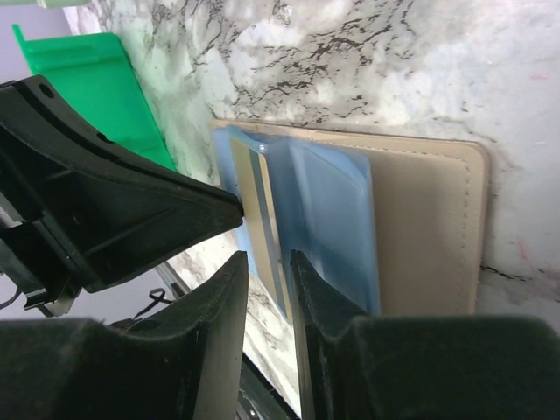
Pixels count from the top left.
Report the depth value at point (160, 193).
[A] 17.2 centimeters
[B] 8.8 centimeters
A
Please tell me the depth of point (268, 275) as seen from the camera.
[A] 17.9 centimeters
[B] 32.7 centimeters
A
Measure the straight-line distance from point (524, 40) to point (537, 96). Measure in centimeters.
1.1 centimeters
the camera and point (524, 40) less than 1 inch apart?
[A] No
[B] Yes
A
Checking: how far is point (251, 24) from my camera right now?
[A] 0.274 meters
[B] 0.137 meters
B
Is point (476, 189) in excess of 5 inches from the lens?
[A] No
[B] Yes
A
